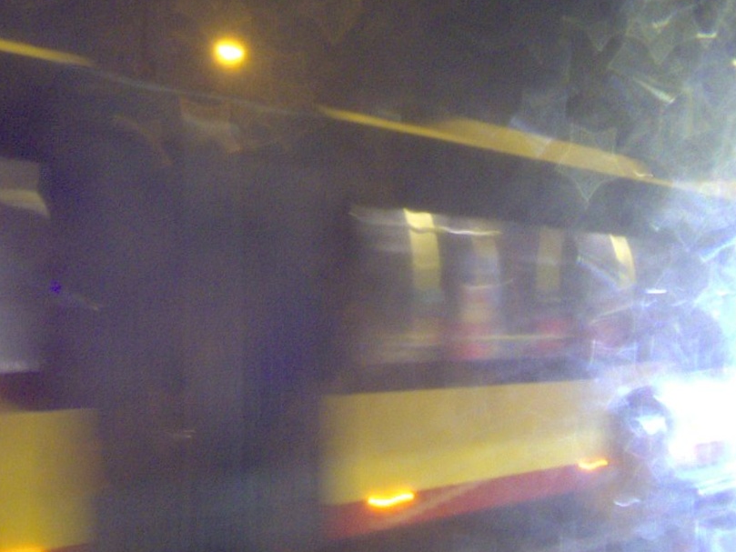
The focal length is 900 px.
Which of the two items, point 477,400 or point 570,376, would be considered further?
point 570,376

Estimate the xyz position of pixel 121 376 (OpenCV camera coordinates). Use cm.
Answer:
(-124, 48, 449)

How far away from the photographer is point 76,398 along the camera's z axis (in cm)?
428

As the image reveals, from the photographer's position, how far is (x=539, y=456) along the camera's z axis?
6647 millimetres

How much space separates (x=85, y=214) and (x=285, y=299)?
1266mm

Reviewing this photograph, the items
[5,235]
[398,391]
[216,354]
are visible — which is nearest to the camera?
[5,235]

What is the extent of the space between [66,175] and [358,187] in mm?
1826

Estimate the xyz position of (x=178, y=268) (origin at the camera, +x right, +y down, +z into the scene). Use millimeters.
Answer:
(-999, -37, 4774)

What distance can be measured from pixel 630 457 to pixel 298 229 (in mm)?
4148

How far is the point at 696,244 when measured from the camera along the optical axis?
321 inches

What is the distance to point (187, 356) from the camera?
4783 millimetres

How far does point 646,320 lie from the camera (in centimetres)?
939

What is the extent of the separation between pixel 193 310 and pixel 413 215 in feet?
5.62

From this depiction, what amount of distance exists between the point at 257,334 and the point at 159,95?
1.35 metres

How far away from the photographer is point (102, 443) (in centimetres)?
436

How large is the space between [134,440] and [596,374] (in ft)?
13.6

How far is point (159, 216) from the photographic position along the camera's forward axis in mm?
4704

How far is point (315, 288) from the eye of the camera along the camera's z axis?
5.38 metres

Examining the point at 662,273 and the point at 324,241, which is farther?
the point at 662,273

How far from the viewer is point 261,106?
5.22m

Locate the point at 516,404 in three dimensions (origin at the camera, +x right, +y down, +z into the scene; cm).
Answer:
(107, 89, 649)

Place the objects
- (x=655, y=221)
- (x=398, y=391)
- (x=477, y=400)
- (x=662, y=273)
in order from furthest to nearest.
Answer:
(x=662, y=273)
(x=655, y=221)
(x=477, y=400)
(x=398, y=391)
